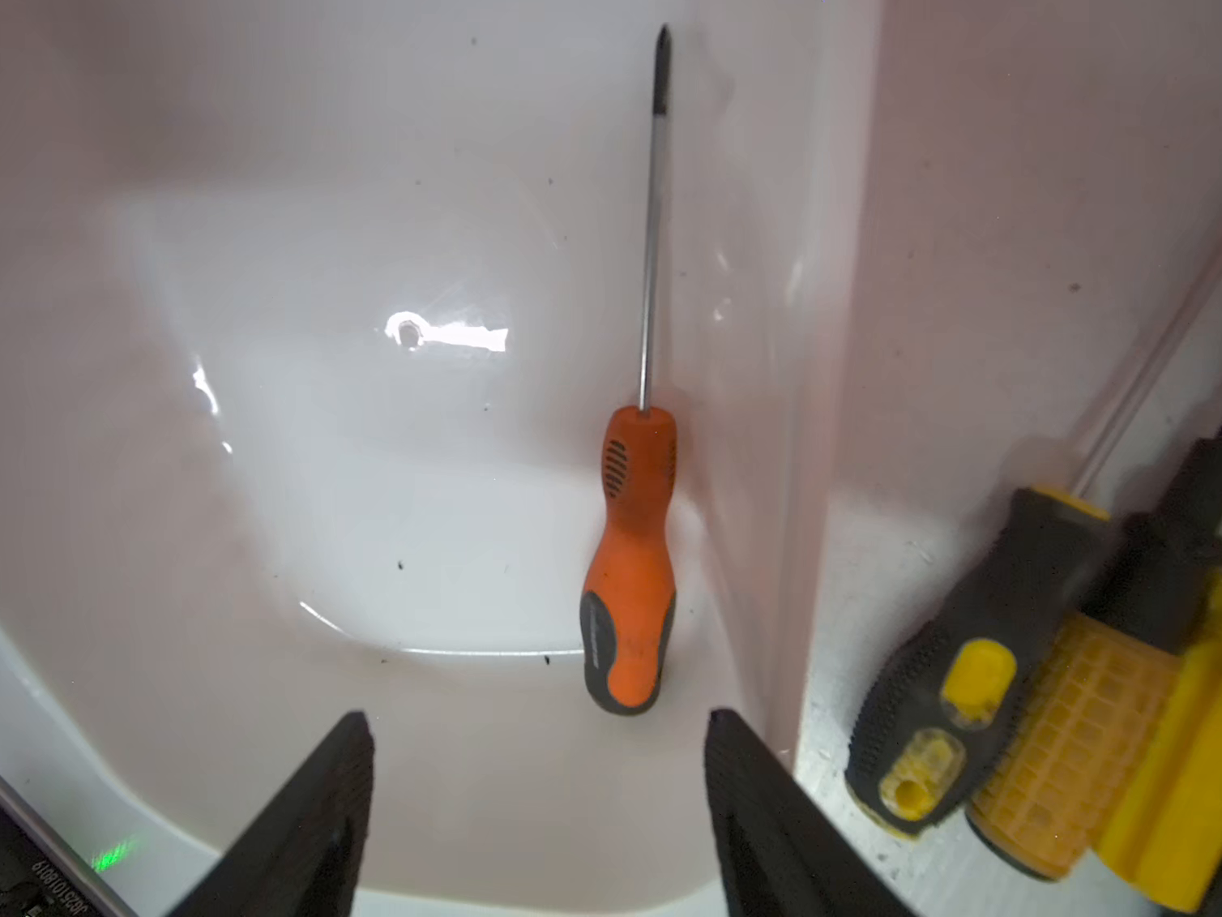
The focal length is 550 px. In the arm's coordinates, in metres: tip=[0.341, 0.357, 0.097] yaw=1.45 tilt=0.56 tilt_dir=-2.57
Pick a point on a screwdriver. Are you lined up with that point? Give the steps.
Screwdriver: pixel (627, 590)
Spot straight below the gripper: (628, 628)
Offset right in the image ~ 0.000 m
Offset up in the image ~ 0.009 m
Image right, in the arm's axes = (cos(yaw), sin(yaw)) = (cos(1.45), sin(1.45)) = (0.121, 0.993)
Image up, in the arm's axes = (-sin(yaw), cos(yaw)) = (-0.993, 0.121)
Move = offset right * image right + offset up * image up = 0.000 * (0.121, 0.993) + 0.009 * (-0.993, 0.121) = (-0.009, 0.001) m
Target = tip + move = (0.341, 0.357) + (-0.009, 0.001) = (0.332, 0.358) m
Distance to move = sqrt((-0.009)**2 + 0.001**2) = 0.009 m
Lined up (within 0.02 m)? 0.009 < 0.02, so yes
